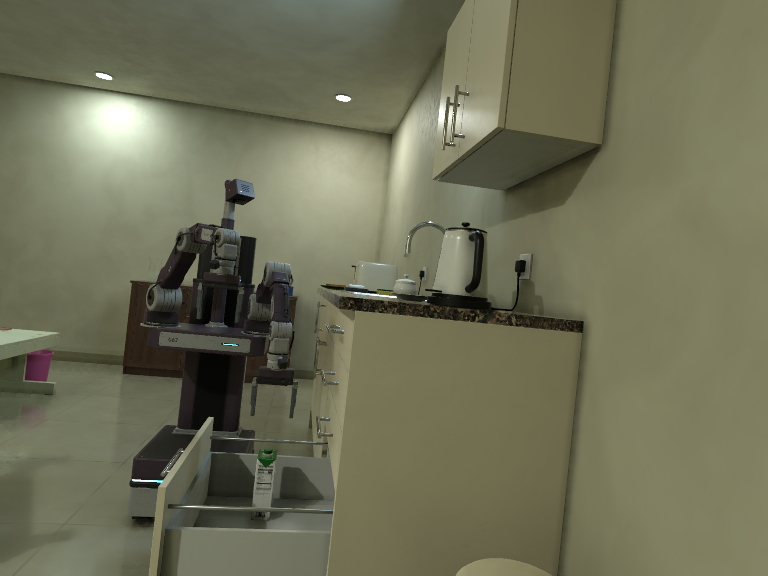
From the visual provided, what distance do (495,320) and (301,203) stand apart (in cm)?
387.9

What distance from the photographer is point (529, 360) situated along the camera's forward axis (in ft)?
4.068

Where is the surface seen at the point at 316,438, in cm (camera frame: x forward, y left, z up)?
(220.5, 29.8, -66.5)

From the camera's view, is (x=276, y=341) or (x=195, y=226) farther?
(x=195, y=226)

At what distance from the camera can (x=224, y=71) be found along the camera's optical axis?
12.715 ft

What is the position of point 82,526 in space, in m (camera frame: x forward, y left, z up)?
(1.750, 1.058, -0.837)

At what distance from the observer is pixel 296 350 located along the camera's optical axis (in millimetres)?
4849

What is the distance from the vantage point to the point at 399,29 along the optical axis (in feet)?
9.794

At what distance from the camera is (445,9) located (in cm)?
272.8

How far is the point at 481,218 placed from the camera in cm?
210.9

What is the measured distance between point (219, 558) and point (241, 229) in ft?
12.779

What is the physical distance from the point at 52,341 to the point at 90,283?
1.402 meters

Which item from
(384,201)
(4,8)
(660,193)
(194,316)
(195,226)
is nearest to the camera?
(660,193)

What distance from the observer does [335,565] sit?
1169 millimetres

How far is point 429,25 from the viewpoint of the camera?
114.41 inches

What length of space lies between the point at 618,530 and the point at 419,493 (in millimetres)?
435

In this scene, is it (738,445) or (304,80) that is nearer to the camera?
(738,445)

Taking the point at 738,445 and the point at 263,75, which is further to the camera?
the point at 263,75

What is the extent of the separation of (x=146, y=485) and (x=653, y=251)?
178.3 cm

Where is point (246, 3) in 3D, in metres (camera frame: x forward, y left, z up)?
(2.878, 0.793, 1.641)

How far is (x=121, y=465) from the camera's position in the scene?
2.315 meters

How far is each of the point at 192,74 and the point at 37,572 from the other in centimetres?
363.0

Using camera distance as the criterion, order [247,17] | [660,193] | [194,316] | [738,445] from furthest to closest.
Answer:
[247,17] > [194,316] > [660,193] > [738,445]
